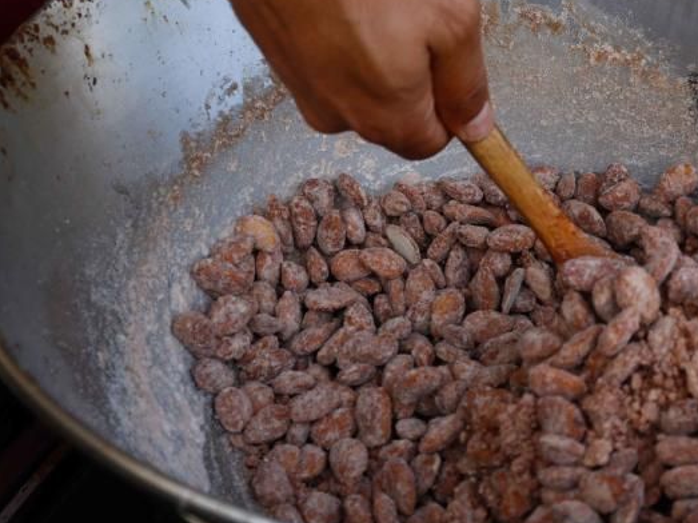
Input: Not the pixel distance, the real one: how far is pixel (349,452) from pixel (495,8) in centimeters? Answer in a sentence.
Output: The distance of pixel (349,452) from pixel (495,8) is about 25.5 cm.
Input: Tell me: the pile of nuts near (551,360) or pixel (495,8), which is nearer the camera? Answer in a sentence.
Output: Comparing the pile of nuts near (551,360) with pixel (495,8), the nearer to the camera is the pile of nuts near (551,360).
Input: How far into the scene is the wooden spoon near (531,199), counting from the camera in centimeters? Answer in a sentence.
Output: The range from the camera to the wooden spoon near (531,199) is 72.6 cm.
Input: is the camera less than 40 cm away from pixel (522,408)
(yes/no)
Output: No
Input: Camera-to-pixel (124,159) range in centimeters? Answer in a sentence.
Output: Along the camera's viewing axis, pixel (124,159) is 72.2 cm out.
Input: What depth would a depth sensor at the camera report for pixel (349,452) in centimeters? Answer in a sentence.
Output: From where the picture was taken, pixel (349,452) is about 68.6 cm away.
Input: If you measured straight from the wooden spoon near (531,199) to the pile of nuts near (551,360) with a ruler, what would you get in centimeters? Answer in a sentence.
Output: Taking depth into account, the wooden spoon near (531,199) and the pile of nuts near (551,360) are 8.6 cm apart.
